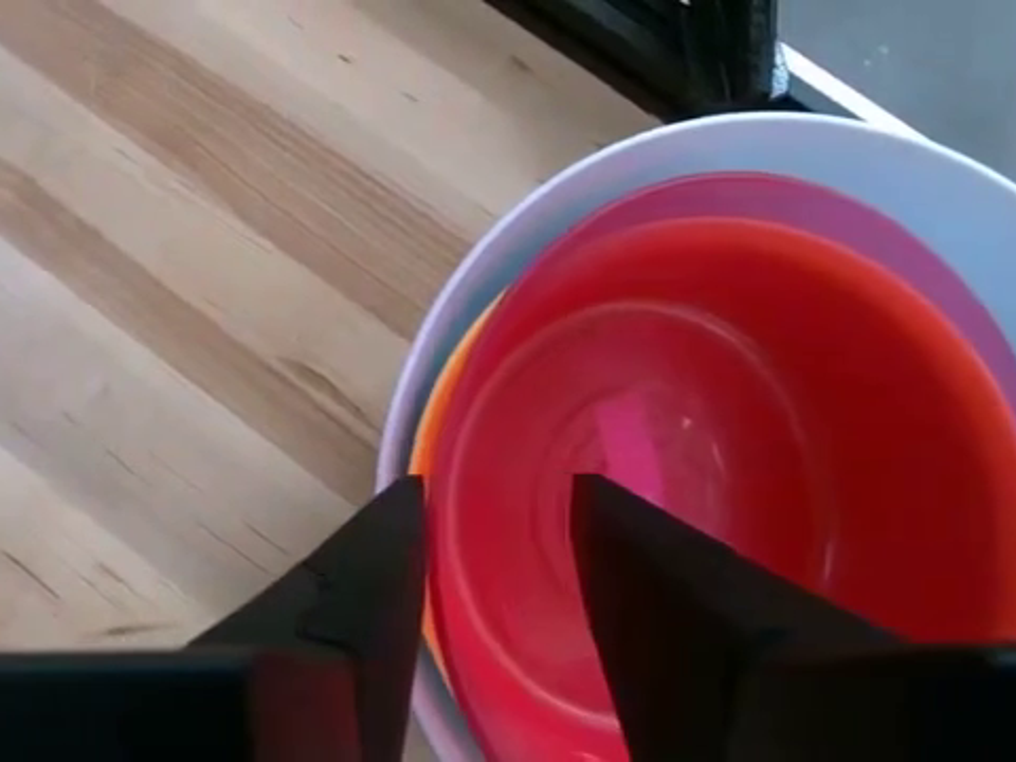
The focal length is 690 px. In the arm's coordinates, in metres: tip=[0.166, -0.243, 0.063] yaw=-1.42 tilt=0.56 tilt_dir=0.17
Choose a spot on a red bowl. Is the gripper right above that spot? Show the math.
Red bowl: at (710, 360)
Where the gripper would land: (493, 506)
Error right in the picture: about 0.050 m
Error up in the picture: about 0.033 m
Picture right, in the arm's axes = (cos(yaw), sin(yaw)) = (cos(-1.42), sin(-1.42)) = (0.150, -0.989)
Picture up, in the arm's axes = (-sin(yaw), cos(yaw)) = (0.989, 0.150)
Move = error right * picture right + error up * picture up = 0.050 * (0.150, -0.989) + 0.033 * (0.989, 0.150) = (0.040, -0.044) m
Goal = tip + move = (0.166, -0.243) + (0.040, -0.044) = (0.206, -0.287) m
Length of the move = sqrt(0.040^2 + (-0.044)^2) = 0.059 m
Lined up (within 0.02 m)? 0.059 >= 0.02, so no
